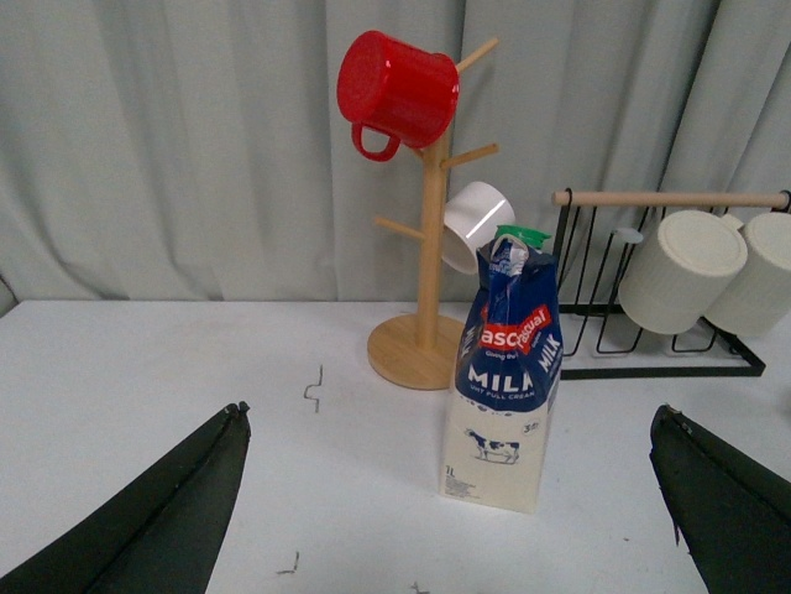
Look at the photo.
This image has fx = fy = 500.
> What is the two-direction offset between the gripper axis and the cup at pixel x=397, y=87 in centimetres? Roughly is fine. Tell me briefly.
I'd say 1 cm left and 3 cm up.
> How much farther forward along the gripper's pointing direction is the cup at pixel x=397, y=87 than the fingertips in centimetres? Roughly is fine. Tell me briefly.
About 30 cm along the axis.
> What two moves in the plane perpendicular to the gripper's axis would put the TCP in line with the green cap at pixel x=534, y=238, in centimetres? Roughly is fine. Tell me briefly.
You'd move 8 cm right and 5 cm down.
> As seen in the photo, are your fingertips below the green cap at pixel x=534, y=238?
Yes.
